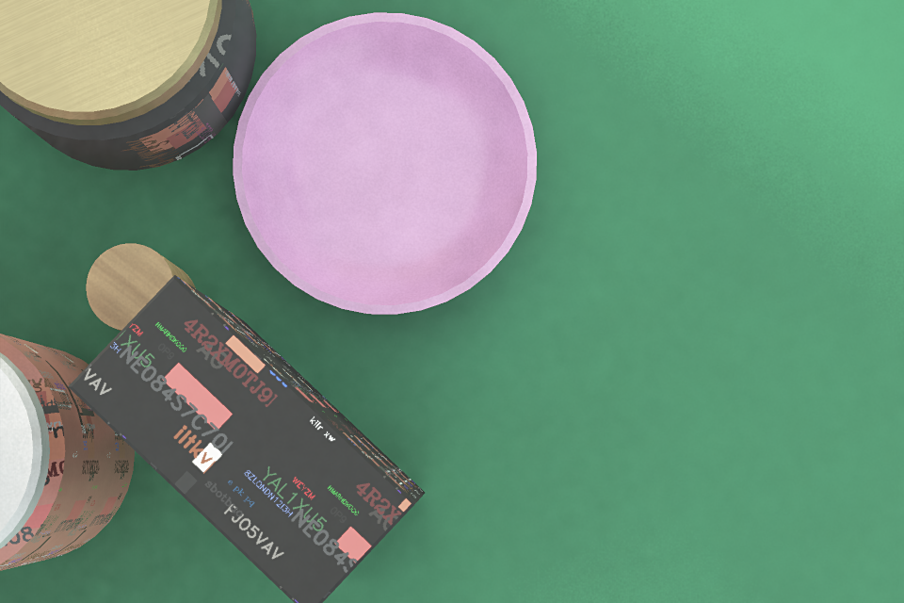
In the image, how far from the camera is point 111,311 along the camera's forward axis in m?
0.66

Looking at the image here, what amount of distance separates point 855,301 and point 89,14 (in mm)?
271

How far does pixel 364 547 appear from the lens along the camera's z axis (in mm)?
537

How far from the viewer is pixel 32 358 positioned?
597mm

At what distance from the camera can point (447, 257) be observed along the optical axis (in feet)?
2.35

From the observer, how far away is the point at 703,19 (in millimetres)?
730

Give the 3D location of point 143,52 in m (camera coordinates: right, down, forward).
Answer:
(-0.091, -0.073, 0.634)

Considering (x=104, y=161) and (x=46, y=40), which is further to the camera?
(x=104, y=161)

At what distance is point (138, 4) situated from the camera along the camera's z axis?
63.5 centimetres

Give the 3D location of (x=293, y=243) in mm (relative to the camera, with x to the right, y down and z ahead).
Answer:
(-53, -19, 714)

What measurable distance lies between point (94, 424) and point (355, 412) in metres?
0.11

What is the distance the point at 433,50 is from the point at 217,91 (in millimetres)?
81

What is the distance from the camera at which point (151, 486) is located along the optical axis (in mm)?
719

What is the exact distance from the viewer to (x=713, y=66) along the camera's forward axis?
2.392 ft

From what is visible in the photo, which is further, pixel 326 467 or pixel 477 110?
pixel 477 110

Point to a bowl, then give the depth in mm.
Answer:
[384, 163], 723 mm

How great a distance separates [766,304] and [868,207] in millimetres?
48
